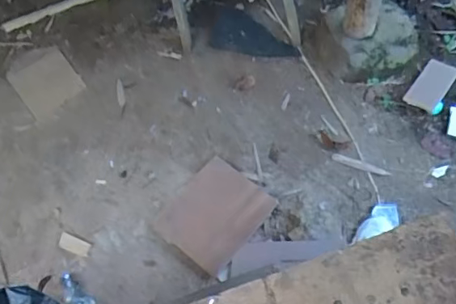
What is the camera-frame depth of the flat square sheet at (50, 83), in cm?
158.2
